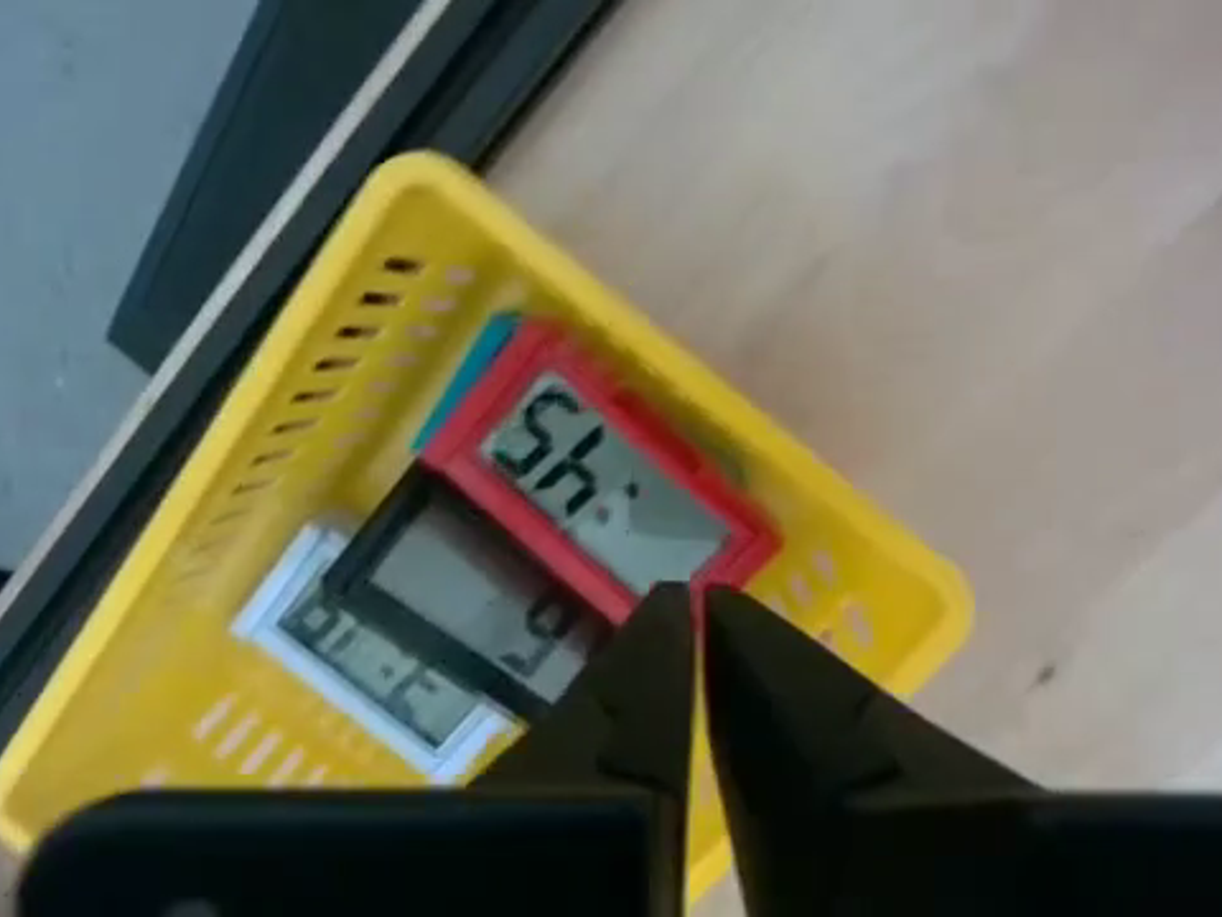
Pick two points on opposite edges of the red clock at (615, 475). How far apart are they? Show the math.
True size ≈ 3.4 cm
Edges: (542, 560), (662, 421)
Apparent size = √((662 - 542)² + (560 - 421)²) = 184 px
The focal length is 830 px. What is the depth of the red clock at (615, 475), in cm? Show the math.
Depth = focal length · true size / apparent size = 830 · 3.4 / 184 = 15.3 cm
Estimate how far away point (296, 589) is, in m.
0.176
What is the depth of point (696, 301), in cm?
16.7
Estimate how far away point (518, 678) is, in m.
0.171
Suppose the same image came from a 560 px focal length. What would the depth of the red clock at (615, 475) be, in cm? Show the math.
Depth = focal length · true size / apparent size = 560 · 3.4 / 184 = 10.3 cm
